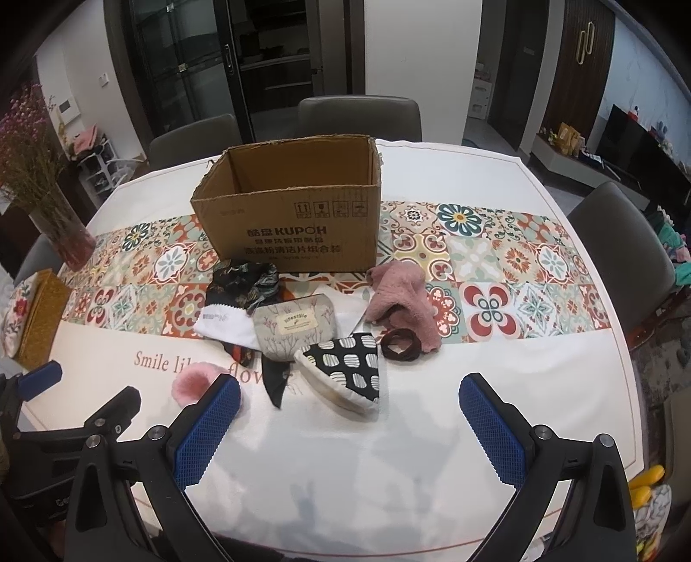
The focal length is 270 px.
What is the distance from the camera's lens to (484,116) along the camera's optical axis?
2699 millimetres

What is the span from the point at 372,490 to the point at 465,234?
1.391 feet

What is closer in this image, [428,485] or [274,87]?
[428,485]

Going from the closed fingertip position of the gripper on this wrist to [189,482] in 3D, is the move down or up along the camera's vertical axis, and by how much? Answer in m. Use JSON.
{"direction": "down", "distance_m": 0.026}

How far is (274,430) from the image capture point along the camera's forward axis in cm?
27.7

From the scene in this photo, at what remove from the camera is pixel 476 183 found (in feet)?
1.754

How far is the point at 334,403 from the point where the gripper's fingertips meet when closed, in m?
0.187

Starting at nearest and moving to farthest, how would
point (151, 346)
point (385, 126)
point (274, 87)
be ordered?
point (151, 346) → point (385, 126) → point (274, 87)

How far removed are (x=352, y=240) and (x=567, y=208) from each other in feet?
8.025

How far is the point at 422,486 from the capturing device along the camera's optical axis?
23.6 centimetres

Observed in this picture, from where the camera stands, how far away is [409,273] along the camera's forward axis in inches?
13.62

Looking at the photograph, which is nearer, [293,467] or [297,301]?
[293,467]

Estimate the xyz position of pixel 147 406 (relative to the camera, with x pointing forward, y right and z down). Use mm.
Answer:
(284, -294, 158)

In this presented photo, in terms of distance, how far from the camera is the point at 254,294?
33.8 cm

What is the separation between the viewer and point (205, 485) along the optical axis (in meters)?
0.233

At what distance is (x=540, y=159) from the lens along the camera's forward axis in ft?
5.816

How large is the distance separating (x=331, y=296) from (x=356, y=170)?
20.8 centimetres

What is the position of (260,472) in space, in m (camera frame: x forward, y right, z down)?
(0.249, -0.103, 0.202)

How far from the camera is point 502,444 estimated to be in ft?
0.236

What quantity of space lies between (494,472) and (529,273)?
327 millimetres

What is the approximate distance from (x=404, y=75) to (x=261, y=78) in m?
2.515

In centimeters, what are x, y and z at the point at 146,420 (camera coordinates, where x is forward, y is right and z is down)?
(27.2, -29.2, 17.6)

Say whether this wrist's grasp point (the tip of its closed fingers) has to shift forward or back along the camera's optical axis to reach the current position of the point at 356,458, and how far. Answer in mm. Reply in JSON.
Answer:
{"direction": "forward", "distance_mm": 131}

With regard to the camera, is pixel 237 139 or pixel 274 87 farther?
pixel 274 87

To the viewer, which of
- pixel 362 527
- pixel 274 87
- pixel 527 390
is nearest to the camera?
pixel 362 527

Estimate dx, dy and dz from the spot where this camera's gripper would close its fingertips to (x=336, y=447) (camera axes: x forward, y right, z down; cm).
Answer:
(13.8, -1.5, 13.2)

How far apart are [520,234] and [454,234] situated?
6.09 inches
